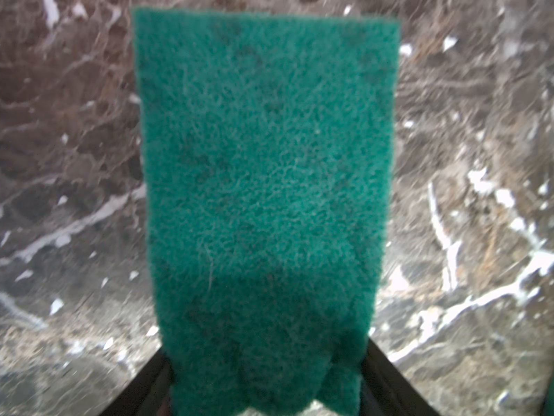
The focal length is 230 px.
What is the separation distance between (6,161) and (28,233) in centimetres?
3.8

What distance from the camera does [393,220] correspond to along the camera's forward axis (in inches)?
5.93

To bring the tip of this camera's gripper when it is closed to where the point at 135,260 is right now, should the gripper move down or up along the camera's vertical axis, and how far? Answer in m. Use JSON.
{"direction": "up", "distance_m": 0.020}

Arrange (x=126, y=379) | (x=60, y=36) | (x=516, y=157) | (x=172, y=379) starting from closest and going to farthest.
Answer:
1. (x=172, y=379)
2. (x=60, y=36)
3. (x=126, y=379)
4. (x=516, y=157)

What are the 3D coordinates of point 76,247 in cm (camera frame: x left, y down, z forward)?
(11.3, 2.1, 12.6)

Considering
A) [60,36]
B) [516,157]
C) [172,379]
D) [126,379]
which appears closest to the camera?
[172,379]

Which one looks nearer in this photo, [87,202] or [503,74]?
[87,202]

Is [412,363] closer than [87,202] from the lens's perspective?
No

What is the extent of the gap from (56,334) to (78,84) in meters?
0.130

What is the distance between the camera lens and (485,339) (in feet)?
0.561

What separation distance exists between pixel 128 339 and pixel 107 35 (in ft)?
0.518

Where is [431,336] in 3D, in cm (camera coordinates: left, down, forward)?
(-10.4, 8.1, 16.5)

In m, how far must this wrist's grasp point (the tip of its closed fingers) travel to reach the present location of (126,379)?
0.104

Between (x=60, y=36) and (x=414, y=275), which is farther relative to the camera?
(x=414, y=275)

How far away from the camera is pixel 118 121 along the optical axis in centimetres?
12.2

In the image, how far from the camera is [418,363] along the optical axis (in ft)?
0.543

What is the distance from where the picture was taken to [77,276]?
0.127 m

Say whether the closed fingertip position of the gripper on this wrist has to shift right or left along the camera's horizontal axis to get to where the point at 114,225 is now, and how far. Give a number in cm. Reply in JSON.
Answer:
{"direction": "left", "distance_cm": 8.7}

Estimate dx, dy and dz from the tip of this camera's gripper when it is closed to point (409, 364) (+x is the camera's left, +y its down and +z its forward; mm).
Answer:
(-94, 51, 68)

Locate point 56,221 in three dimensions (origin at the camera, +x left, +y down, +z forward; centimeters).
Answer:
(12.2, 0.7, 12.3)

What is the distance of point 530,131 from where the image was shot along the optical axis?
6.24 inches

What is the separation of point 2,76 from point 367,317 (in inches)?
7.82

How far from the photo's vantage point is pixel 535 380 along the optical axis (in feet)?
0.594

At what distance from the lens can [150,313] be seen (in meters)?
0.134

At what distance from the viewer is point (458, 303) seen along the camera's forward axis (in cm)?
16.5

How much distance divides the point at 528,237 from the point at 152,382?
23.1 cm

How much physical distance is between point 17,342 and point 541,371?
343 mm
